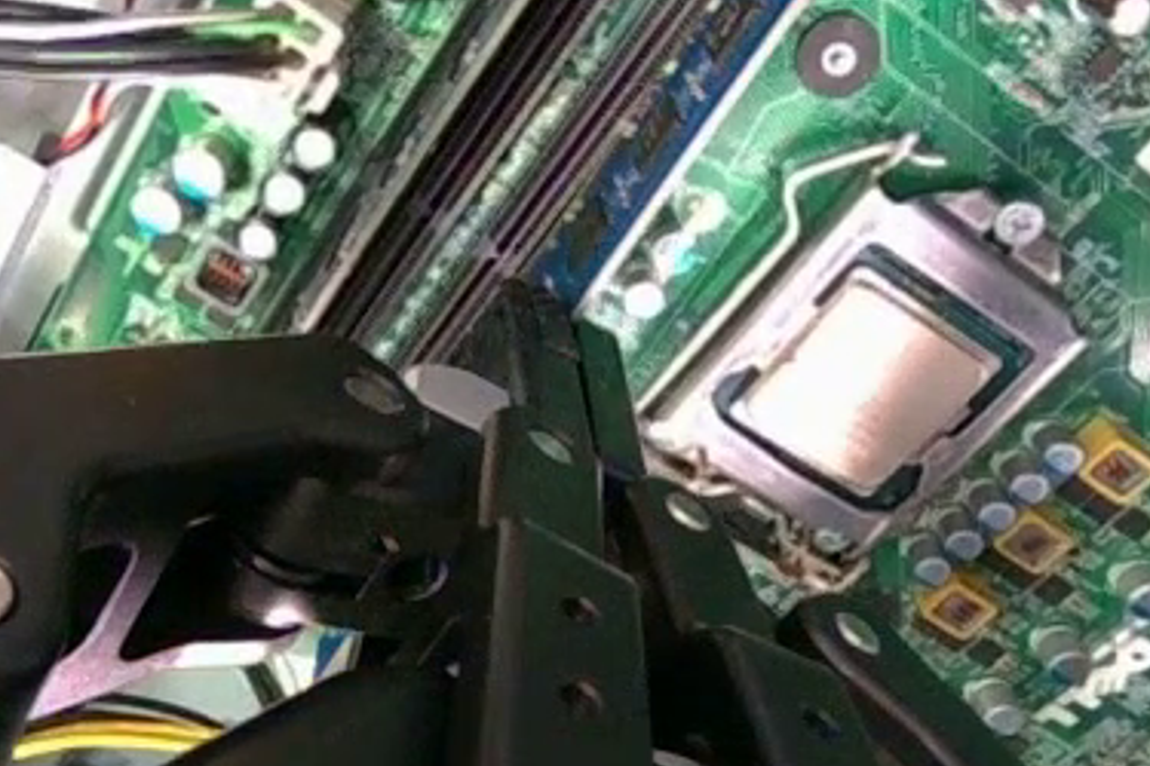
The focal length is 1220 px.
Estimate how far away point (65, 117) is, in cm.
20.4
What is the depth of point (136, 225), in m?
0.20
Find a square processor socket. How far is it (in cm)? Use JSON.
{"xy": [860, 396], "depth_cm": 19.7}
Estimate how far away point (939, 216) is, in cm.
18.2
